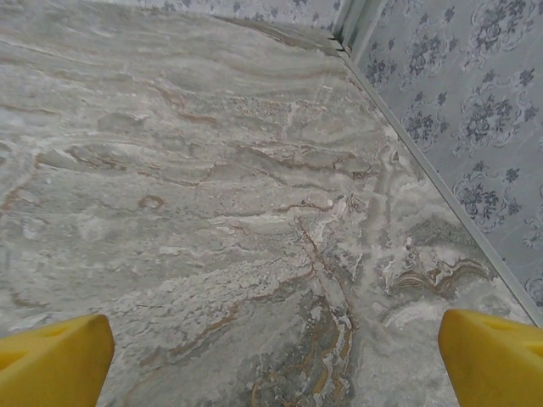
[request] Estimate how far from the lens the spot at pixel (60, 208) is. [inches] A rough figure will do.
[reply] around 7 inches
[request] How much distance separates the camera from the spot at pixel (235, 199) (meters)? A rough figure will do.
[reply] around 0.22 meters
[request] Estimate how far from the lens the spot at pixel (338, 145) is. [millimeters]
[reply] around 289 millimeters
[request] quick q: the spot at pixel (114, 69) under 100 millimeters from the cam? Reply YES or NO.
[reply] NO
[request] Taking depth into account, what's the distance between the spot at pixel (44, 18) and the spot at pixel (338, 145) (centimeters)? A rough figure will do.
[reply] around 29 centimeters
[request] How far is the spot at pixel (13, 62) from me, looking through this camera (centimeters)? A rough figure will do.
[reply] around 25 centimeters
